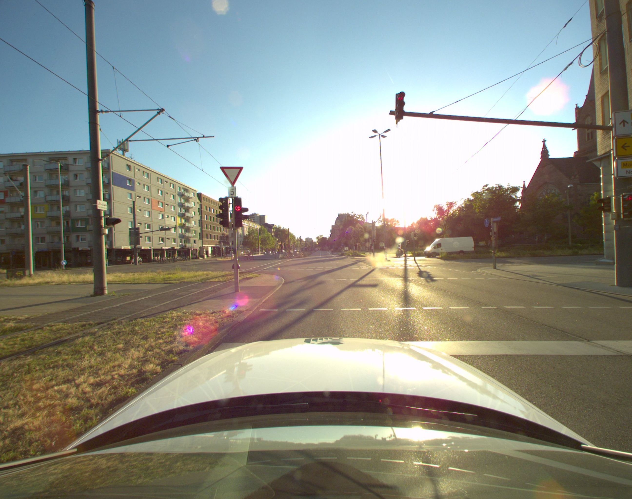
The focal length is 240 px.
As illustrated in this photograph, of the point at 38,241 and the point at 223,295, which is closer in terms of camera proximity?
the point at 223,295

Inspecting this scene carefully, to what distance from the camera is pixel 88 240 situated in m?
43.1

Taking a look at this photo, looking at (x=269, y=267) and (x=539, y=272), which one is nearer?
(x=539, y=272)

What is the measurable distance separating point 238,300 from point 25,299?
26.1ft

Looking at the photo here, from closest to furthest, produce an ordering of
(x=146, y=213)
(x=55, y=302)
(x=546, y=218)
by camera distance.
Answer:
(x=55, y=302), (x=546, y=218), (x=146, y=213)

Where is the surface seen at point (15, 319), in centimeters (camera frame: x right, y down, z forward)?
(-756, 175, 586)

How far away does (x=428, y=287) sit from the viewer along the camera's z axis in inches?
354

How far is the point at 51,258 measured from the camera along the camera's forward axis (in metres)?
43.5

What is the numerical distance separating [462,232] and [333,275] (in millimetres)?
69025

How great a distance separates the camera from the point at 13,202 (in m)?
42.5

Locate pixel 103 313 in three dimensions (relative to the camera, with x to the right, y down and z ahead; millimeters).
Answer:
(-5759, 1726, 6284)

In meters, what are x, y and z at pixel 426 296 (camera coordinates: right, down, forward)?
(3.28, 1.48, 7.35)

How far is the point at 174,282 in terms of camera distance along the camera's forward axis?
12.2 meters

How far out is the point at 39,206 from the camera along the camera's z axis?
4337cm

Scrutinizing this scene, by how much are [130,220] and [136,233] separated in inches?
244

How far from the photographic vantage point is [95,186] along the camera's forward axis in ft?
29.3

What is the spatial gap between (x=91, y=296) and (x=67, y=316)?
313cm

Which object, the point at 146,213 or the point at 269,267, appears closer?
the point at 269,267

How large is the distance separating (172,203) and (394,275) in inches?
2559

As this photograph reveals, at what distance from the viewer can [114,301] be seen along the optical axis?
7961 mm

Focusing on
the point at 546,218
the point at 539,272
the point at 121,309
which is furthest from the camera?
the point at 546,218

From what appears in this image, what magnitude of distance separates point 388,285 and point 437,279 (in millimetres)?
3191

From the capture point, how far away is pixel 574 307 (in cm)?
585
